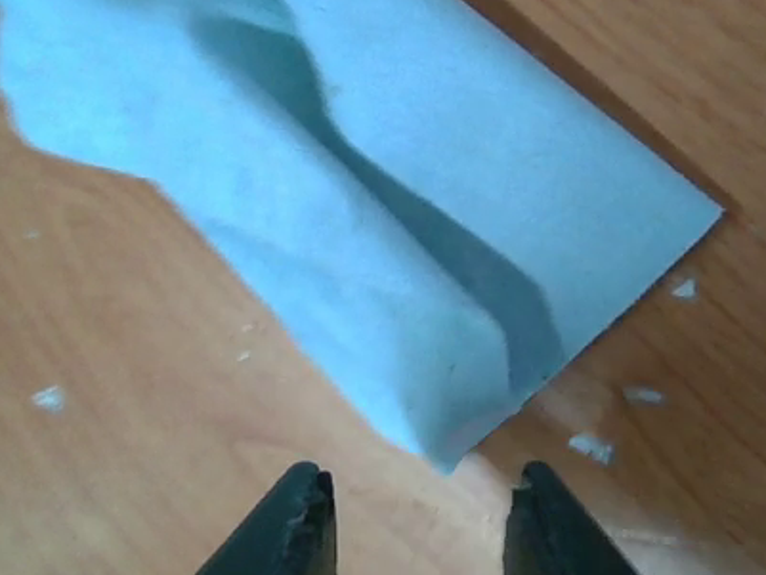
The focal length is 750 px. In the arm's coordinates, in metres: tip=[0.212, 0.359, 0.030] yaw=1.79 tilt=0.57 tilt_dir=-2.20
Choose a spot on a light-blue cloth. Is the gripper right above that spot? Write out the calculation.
Light-blue cloth: at (432, 209)
Where the gripper would land: (459, 452)
Gap right in the picture: about -0.004 m
Gap up in the picture: about 0.036 m
Picture right, in the arm's axes = (cos(yaw), sin(yaw)) = (cos(1.79), sin(1.79)) = (-0.217, 0.976)
Picture up, in the arm's axes = (-sin(yaw), cos(yaw)) = (-0.976, -0.217)
Move = gap right * picture right + gap up * picture up = -0.004 * (-0.217, 0.976) + 0.036 * (-0.976, -0.217) = (-0.034, -0.012) m
Goal = tip + move = (0.212, 0.359) + (-0.034, -0.012) = (0.178, 0.347) m
Length of the move = sqrt((-0.034)^2 + (-0.012)^2) = 0.036 m
Lined up (within 0.02 m)? 0.036 >= 0.02, so no
